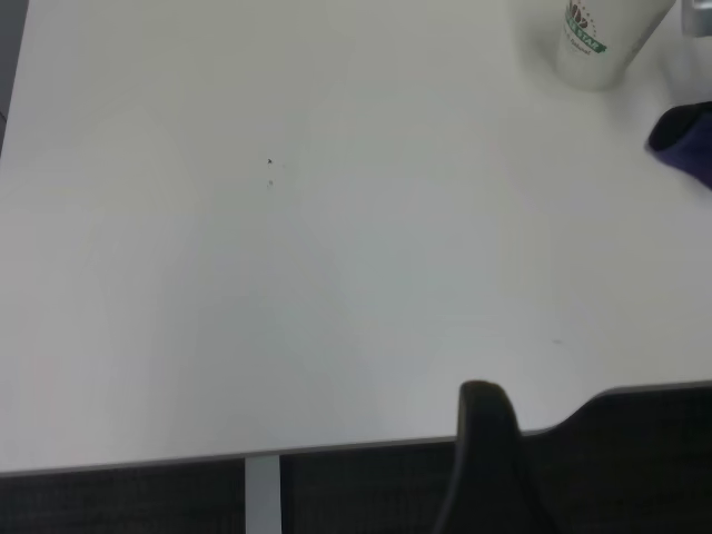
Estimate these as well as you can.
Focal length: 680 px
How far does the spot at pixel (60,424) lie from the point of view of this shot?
It's 18.2 in away.
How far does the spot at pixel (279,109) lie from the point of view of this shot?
It's 22.7 in away.
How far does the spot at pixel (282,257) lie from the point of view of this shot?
It's 20.5 in away.
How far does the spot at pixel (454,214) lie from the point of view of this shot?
It's 21.2 in away.
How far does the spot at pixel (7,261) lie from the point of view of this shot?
It's 20.2 in away.
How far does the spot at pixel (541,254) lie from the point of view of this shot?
It's 20.7 in away.
